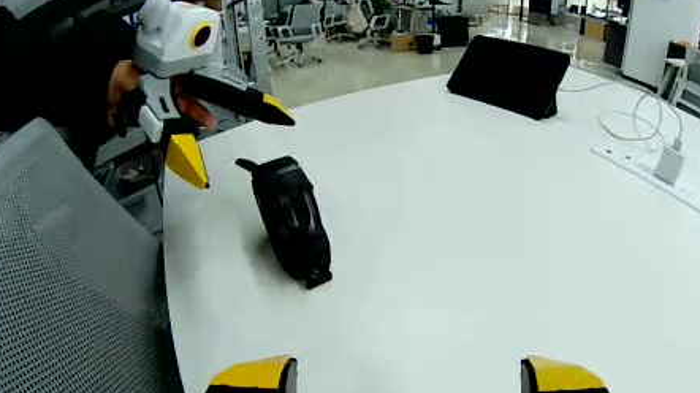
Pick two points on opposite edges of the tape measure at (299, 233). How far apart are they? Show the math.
Real span ≈ 10.9 cm
Edge pixels: (269, 162), (321, 285)
Apparent span = sqrt((321 - 269)^2 + (285 - 162)^2) = 134 px
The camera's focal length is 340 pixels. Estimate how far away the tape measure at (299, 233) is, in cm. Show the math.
Depth = focal length * real span / apparent span = 340 * 10.9 / 134 = 27.7 cm
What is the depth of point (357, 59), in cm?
414.8
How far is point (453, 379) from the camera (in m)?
0.198
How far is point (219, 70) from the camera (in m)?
0.312
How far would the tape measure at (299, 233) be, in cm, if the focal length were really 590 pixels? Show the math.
Depth = focal length * real span / apparent span = 590 * 10.9 / 134 = 48.0 cm
